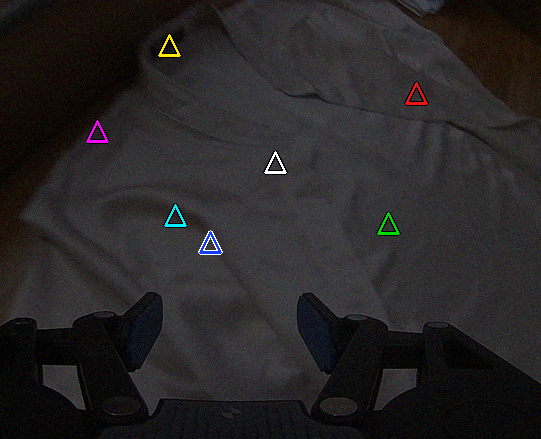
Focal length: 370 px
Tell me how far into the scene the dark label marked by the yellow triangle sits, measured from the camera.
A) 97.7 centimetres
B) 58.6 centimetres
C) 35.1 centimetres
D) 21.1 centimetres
C
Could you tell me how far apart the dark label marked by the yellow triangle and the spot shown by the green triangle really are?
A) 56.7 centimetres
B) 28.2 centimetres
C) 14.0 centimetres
B
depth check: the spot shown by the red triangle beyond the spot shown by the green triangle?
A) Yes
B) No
A
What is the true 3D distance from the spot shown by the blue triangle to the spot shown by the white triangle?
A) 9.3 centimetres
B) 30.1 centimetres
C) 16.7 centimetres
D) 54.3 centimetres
A
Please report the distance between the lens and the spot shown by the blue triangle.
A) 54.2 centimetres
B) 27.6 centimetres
B
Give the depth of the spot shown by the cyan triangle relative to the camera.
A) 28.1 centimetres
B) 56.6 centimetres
A
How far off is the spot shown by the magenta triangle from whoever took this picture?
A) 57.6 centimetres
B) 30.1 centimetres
B
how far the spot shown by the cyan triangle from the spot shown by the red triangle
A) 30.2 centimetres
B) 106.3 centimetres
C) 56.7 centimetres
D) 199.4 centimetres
A
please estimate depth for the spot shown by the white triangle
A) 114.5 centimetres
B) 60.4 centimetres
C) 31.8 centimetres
C
